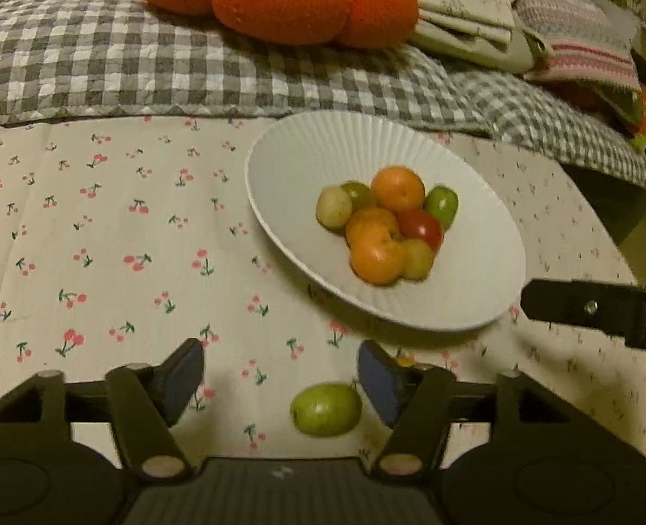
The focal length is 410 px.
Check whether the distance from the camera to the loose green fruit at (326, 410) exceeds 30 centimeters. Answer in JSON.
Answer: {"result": false}
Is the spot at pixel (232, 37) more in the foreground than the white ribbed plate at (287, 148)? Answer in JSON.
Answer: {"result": false}
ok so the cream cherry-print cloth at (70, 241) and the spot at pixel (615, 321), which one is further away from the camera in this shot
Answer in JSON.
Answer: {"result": "cream cherry-print cloth at (70, 241)"}
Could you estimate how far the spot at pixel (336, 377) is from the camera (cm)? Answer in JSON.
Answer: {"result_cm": 21.9}
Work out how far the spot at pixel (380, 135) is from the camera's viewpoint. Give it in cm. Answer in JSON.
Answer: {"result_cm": 34.1}
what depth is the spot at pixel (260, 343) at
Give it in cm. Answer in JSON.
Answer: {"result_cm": 21.8}
